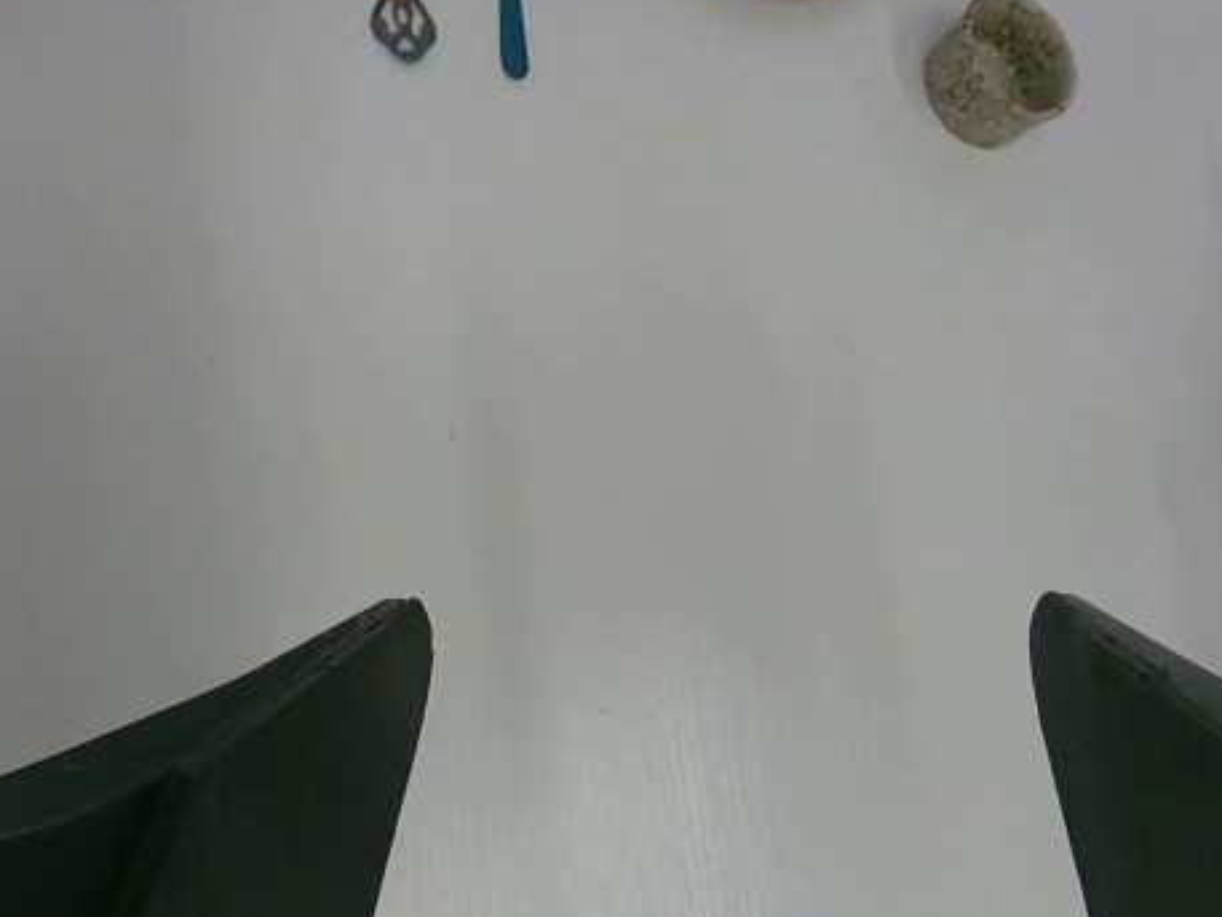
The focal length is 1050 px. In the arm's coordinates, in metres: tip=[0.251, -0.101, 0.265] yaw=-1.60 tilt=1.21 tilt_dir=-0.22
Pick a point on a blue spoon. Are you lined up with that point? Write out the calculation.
Blue spoon: pixel (512, 30)
Going straight down, the gripper lands at: (417, 724)
Offset right in the image ≈ 0.012 m
Offset up in the image ≈ 0.286 m
Image right, in the arm's axes = (cos(yaw), sin(yaw)) = (cos(-1.60), sin(-1.60)) = (-0.029, -1.000)
Image up, in the arm's axes = (-sin(yaw), cos(yaw)) = (1.000, -0.029)
Move = offset right · image right + offset up · image up = 0.012 · (-0.029, -1.000) + 0.286 · (1.000, -0.029) = (0.286, -0.020) m
Target = tip + move = (0.251, -0.101) + (0.286, -0.020) = (0.537, -0.121) m
Length of the move = √(0.286² + (-0.020)²) = 0.287 m
Lined up (within 0.02 m)? 0.287 ≥ 0.02, so no
